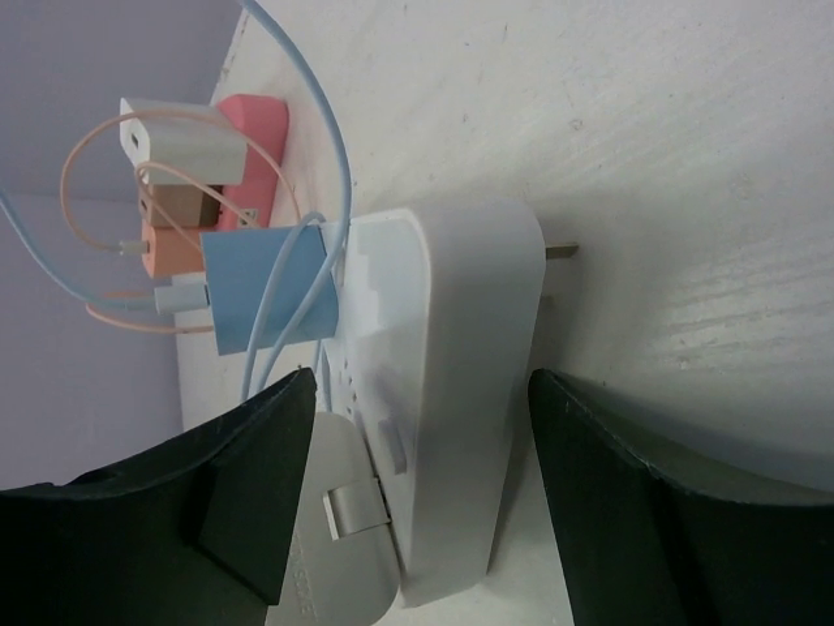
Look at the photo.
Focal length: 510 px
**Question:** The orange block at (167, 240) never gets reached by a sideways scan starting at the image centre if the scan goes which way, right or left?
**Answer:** Right.

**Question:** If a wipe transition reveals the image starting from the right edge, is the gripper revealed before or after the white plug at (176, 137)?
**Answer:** Before.

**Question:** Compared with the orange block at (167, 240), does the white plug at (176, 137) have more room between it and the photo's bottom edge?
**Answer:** Yes.

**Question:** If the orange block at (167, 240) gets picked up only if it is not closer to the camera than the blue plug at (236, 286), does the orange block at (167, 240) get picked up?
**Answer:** Yes.

